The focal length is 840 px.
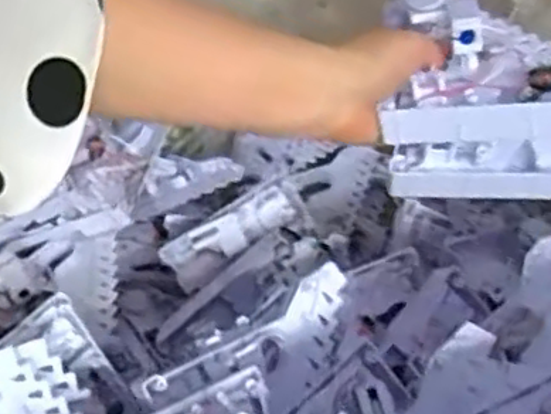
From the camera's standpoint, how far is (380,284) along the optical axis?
628 mm

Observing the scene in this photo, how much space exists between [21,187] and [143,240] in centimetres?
44.5

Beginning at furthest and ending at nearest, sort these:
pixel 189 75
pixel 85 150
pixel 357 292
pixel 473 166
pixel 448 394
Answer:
pixel 85 150, pixel 357 292, pixel 473 166, pixel 448 394, pixel 189 75

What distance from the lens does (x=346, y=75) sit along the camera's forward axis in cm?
47.8

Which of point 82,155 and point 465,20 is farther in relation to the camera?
point 82,155

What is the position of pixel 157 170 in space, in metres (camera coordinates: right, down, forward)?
(-0.119, -0.037, 0.842)

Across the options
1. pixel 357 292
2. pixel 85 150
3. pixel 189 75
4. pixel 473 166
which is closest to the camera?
pixel 189 75

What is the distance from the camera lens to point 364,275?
2.074 ft

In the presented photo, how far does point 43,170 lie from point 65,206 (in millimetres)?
331

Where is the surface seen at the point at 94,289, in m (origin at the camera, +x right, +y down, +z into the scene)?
(-0.149, 0.068, 0.681)

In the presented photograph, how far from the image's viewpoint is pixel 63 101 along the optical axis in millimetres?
373

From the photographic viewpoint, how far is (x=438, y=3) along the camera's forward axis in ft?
1.756

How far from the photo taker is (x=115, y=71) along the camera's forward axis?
403 millimetres

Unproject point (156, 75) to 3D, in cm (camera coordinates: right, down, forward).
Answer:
(-6.0, -6.6, 41.5)

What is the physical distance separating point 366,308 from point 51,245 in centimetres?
27.4

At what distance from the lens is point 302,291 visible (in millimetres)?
558

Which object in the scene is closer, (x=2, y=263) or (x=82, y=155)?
(x=2, y=263)

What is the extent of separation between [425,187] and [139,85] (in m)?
0.210

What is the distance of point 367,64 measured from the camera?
48.4 cm

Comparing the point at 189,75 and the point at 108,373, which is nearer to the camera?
the point at 189,75

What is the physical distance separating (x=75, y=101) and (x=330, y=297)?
0.251m

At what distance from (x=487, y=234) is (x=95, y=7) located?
41.5 cm

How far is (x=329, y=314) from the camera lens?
0.562m
